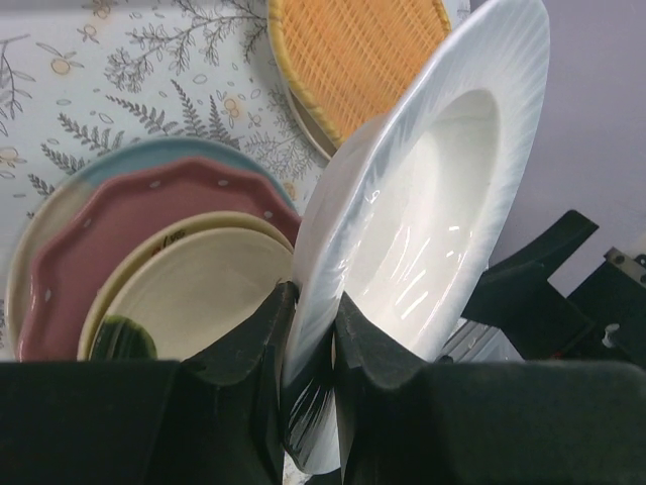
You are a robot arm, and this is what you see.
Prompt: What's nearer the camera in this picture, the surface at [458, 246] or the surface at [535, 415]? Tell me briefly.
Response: I'd say the surface at [535, 415].

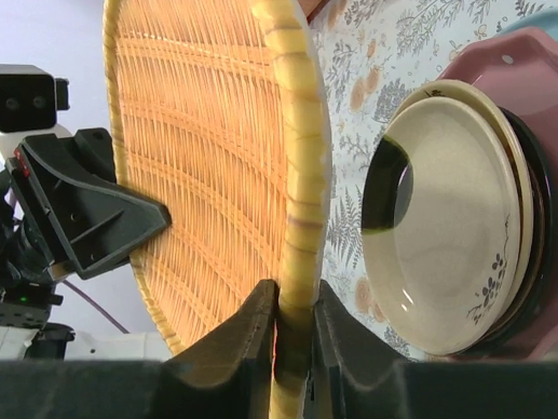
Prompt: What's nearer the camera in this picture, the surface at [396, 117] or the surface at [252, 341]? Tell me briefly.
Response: I'd say the surface at [252, 341].

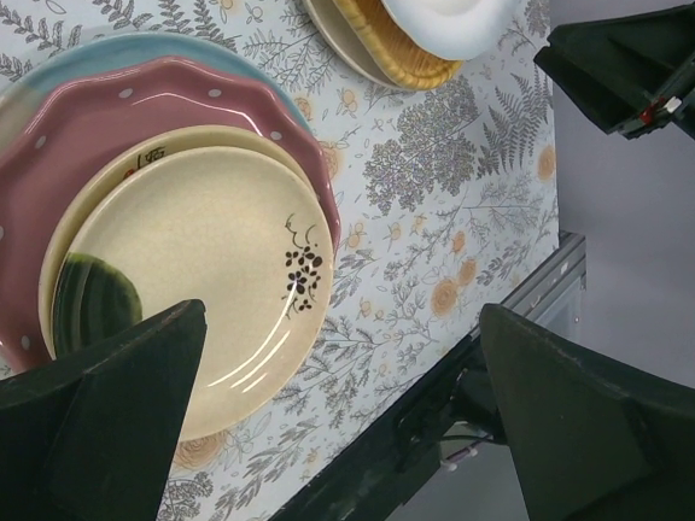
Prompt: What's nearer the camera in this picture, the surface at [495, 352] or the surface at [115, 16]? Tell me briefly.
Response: I'd say the surface at [495, 352].

